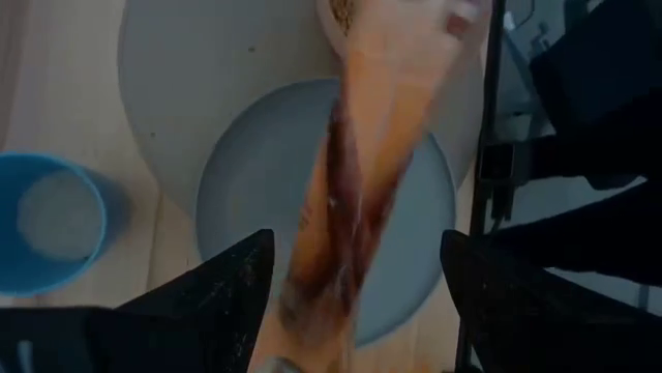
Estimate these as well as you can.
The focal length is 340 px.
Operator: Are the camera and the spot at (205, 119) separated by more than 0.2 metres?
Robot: yes
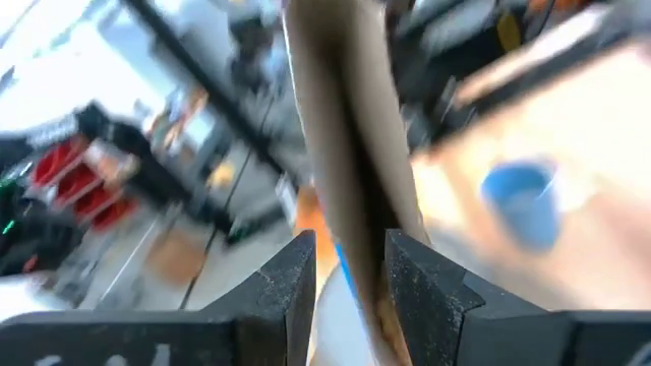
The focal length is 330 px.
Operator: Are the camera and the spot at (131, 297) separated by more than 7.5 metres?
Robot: no
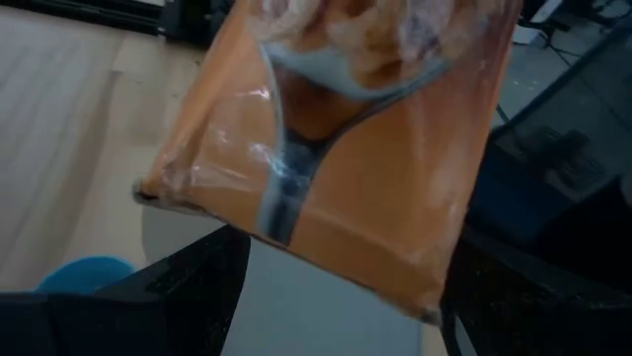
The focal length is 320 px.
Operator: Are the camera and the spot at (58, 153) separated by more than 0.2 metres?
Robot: yes
